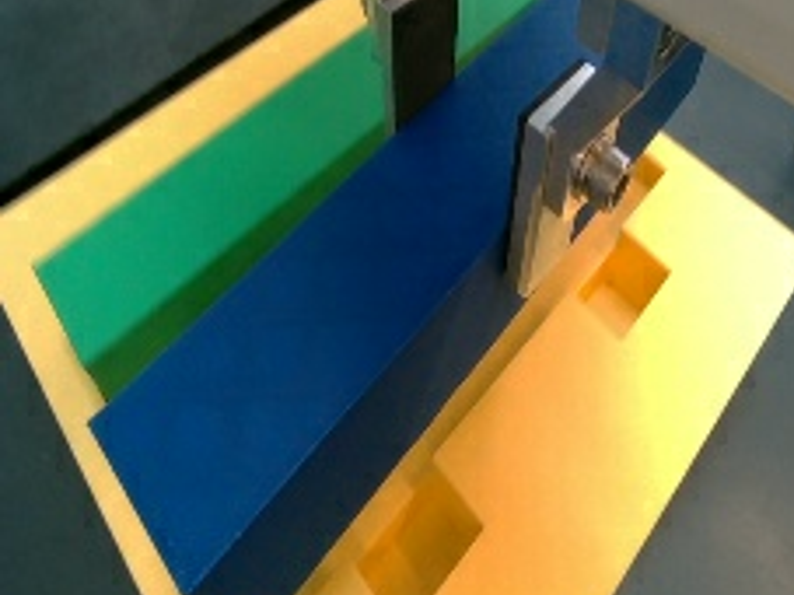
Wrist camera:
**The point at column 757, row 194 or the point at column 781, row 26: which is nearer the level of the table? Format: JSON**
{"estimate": "point at column 757, row 194"}

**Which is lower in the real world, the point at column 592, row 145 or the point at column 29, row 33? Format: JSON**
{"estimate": "point at column 29, row 33"}

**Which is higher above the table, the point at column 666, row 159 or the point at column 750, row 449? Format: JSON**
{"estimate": "point at column 666, row 159"}

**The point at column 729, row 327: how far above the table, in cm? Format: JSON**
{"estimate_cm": 5.3}

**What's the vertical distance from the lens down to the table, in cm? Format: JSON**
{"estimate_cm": 21.3}

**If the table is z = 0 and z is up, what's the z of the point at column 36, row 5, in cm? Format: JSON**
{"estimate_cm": 4.4}

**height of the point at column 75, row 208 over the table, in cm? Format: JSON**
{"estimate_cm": 5.1}

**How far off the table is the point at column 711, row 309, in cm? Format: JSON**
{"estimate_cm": 5.3}

